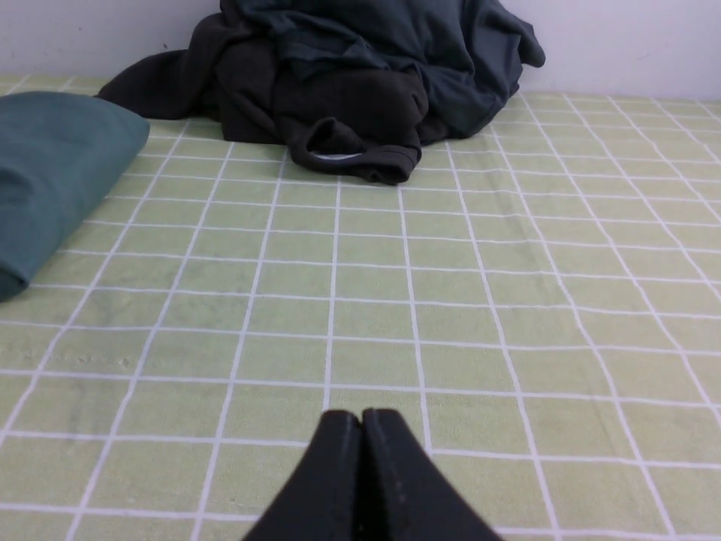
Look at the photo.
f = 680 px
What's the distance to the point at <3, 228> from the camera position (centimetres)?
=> About 37.6 cm
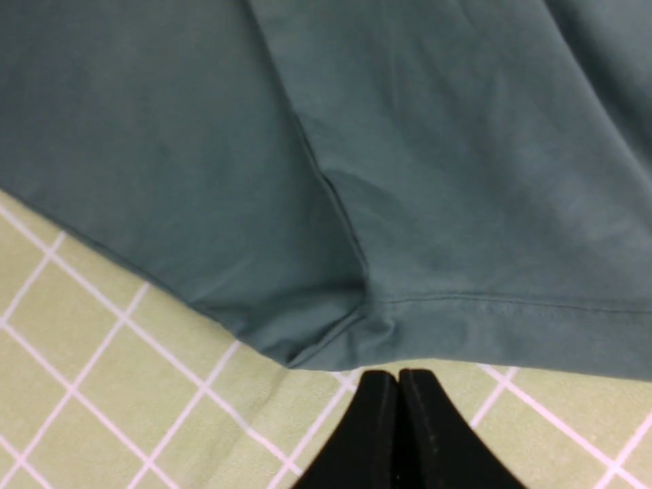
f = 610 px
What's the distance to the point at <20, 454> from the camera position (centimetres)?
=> About 29.5 cm
